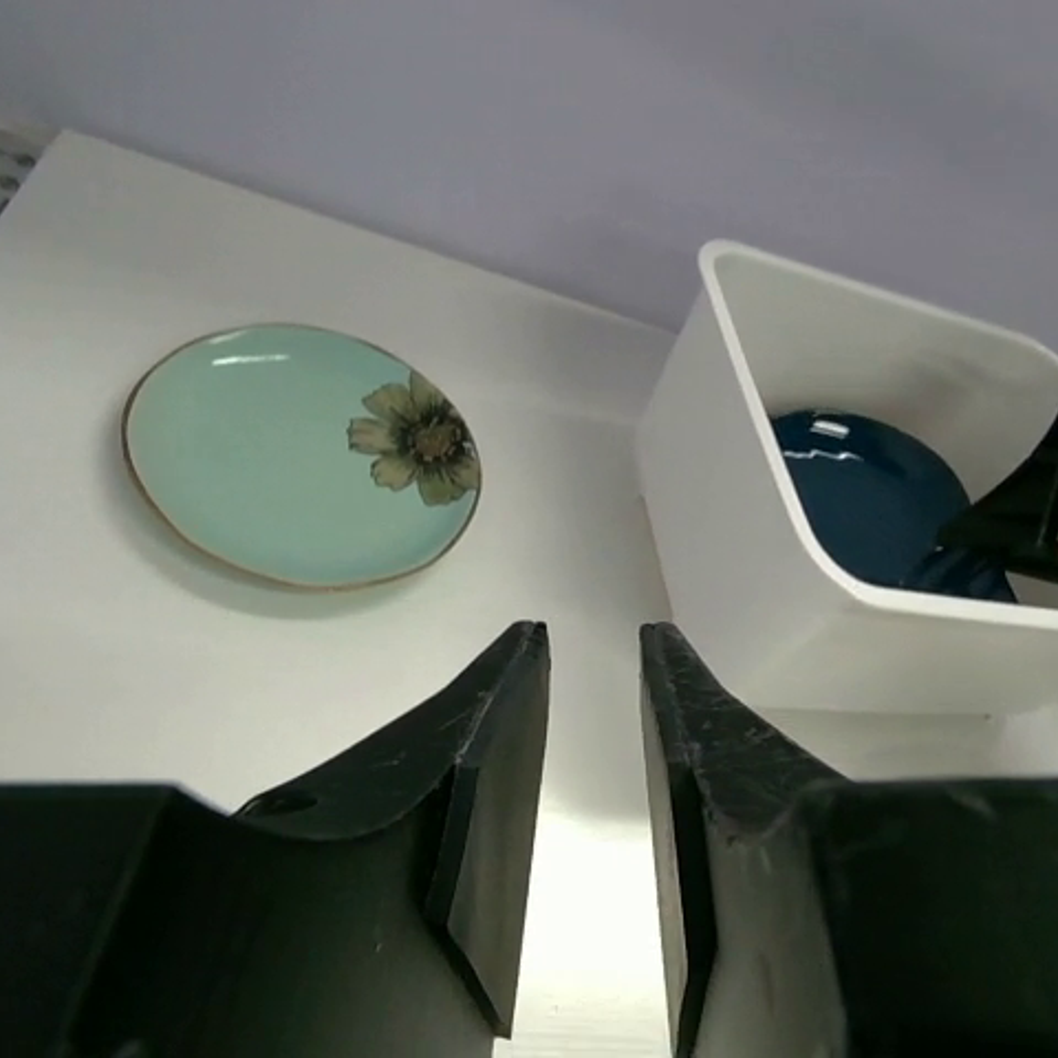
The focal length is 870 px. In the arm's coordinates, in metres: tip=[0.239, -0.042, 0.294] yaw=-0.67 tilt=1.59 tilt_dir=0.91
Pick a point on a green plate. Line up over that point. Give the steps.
Green plate: at (300, 457)
Spot straight below the gripper: (322, 1001)
Offset right in the picture ≈ -0.074 m
Offset up in the picture ≈ 0.280 m
Picture right, in the arm's axes = (cos(yaw), sin(yaw)) = (cos(-0.67), sin(-0.67)) = (0.784, -0.621)
Picture up, in the arm's axes = (-sin(yaw), cos(yaw)) = (0.621, 0.784)
Move = offset right × picture right + offset up × picture up = -0.074 × (0.784, -0.621) + 0.280 × (0.621, 0.784) = (0.116, 0.265) m
Target = tip + move = (0.239, -0.042) + (0.116, 0.265) = (0.355, 0.223) m
Length of the move = √(0.116² + 0.265²) = 0.289 m
Lined up to begin with (within 0.02 m)? 0.289 ≥ 0.02, so no
